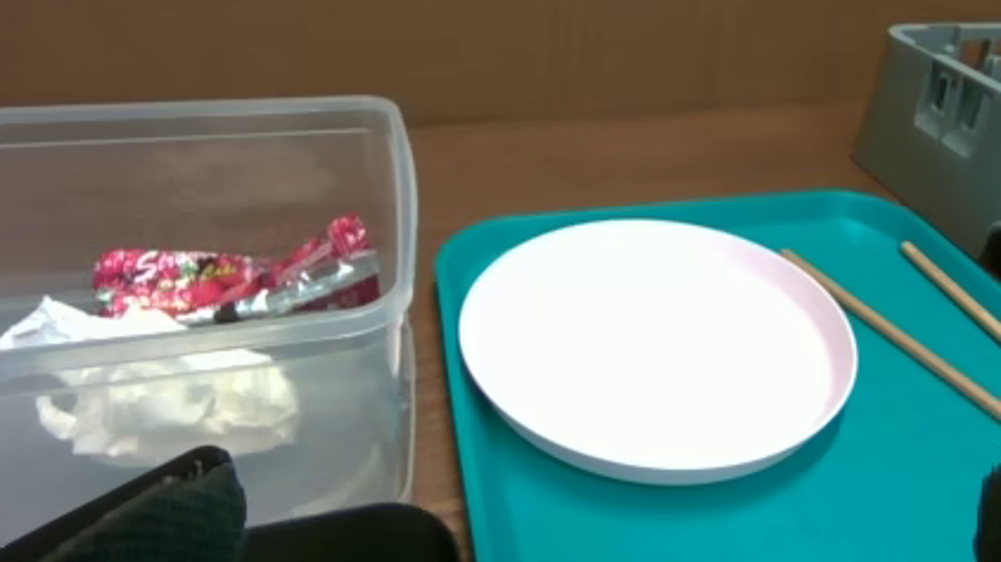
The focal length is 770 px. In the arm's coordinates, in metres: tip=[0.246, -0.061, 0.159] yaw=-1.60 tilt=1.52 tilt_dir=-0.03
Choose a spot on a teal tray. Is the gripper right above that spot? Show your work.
Teal tray: at (805, 551)
Where the gripper would land: below the picture
Gap right in the picture: about 0.083 m
Gap up in the picture: about 0.124 m
Picture right, in the arm's axes = (cos(yaw), sin(yaw)) = (cos(-1.60), sin(-1.60)) = (-0.029, -1.000)
Picture up, in the arm's axes = (-sin(yaw), cos(yaw)) = (1.000, -0.029)
Move = gap right * picture right + gap up * picture up = 0.083 * (-0.029, -1.000) + 0.124 * (1.000, -0.029) = (0.122, -0.087) m
Goal = tip + move = (0.246, -0.061) + (0.122, -0.087) = (0.368, -0.148) m
Length of the move = sqrt(0.122^2 + (-0.087)^2) = 0.150 m
Lined up (within 0.02 m)? 0.150 >= 0.02, so no
